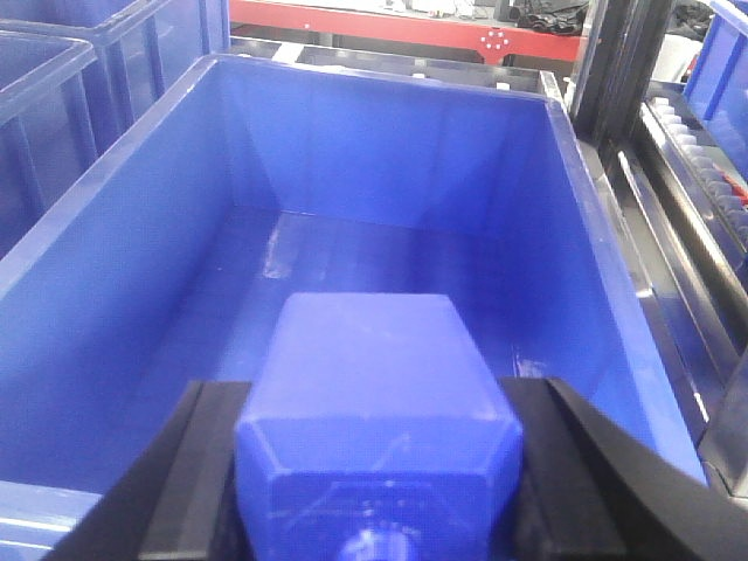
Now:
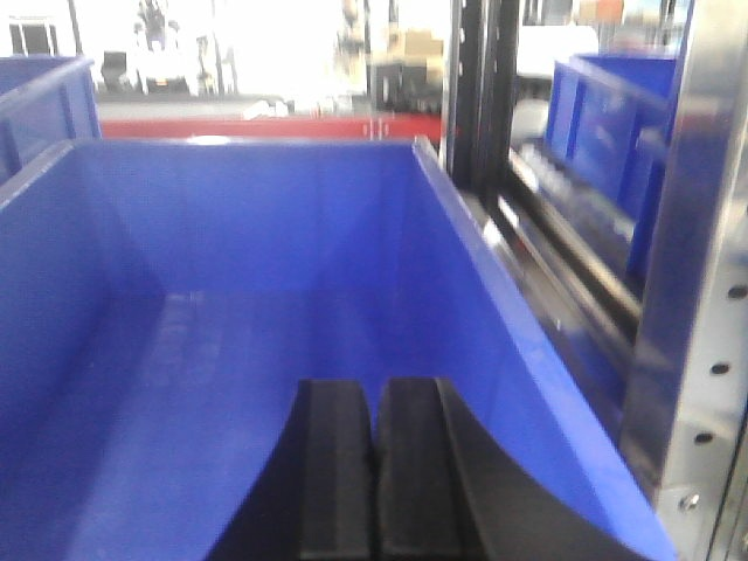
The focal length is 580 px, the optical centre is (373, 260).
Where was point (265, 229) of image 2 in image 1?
[382, 164]
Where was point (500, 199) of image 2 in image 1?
[621, 153]
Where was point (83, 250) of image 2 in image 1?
[216, 162]
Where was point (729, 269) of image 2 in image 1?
out of view
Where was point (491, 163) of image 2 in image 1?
[619, 114]
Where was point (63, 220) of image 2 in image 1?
[203, 133]
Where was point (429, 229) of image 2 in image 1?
[550, 199]
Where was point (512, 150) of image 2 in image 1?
[645, 103]
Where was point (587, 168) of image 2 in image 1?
[723, 134]
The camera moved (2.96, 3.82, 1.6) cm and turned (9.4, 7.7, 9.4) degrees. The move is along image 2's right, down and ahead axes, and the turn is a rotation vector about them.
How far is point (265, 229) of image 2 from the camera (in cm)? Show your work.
Match in image 1: (382, 164)
Lens distortion: small
Without the rotation = (382, 164) rotated by (-9.4, -7.7, -9.4) degrees = (296, 266)
Disparity in y = 266 - 229 = 37 px
Pixels from centre = 266 - 260 = 6 px
Depth = (focal length · move down - pixels from centre · move ahead) / disparity = (580 · 3.82 - 6 · 1.6) / 37 = (2215.6 - 9.6) / 37 = 2206 / 37 = 59.6 cm
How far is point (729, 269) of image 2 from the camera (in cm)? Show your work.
Match in image 1: out of view, so can't triangulate
Depth ≈ 32.5 cm
